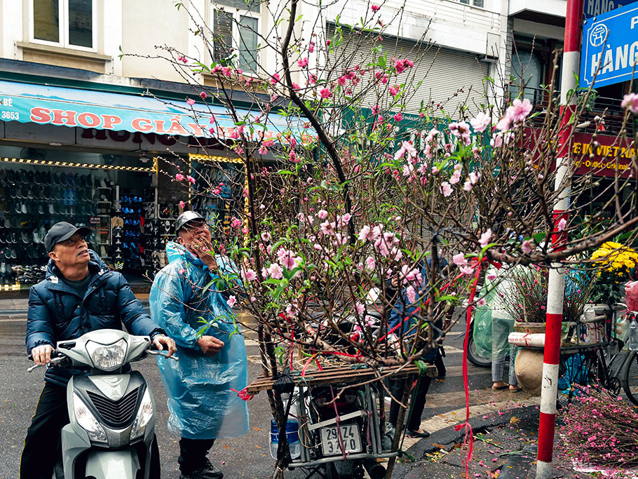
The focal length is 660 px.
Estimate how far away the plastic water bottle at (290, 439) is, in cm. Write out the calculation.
Opposite edges: (292, 416), (292, 461)
Real size ≈ 26.9 cm
Size in pixels = 461 - 416 = 45 px
Distance = focal length × real size / size in pixels = 660 × 26.9 / 45 = 394.5 cm
